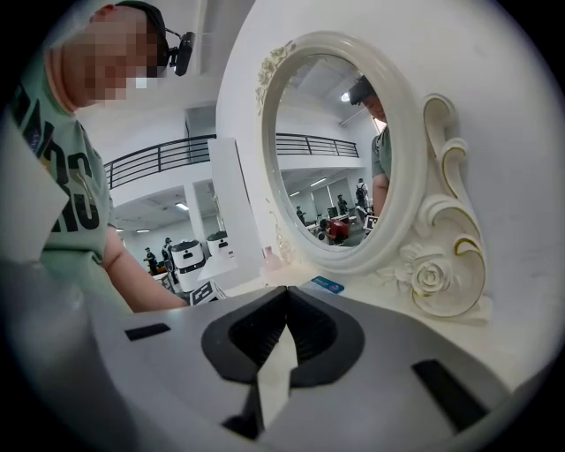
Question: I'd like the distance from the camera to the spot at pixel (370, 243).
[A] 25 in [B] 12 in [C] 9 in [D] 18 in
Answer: C

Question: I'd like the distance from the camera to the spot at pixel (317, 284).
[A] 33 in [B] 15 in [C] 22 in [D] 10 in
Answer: B

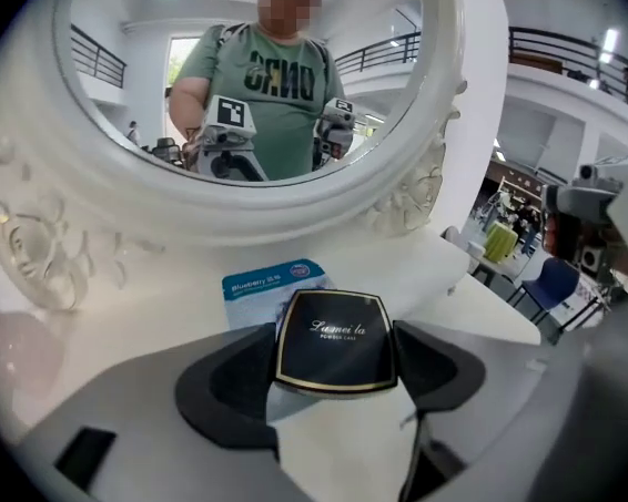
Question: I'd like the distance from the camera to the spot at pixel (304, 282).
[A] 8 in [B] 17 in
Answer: A

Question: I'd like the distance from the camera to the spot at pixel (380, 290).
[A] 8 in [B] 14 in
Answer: A

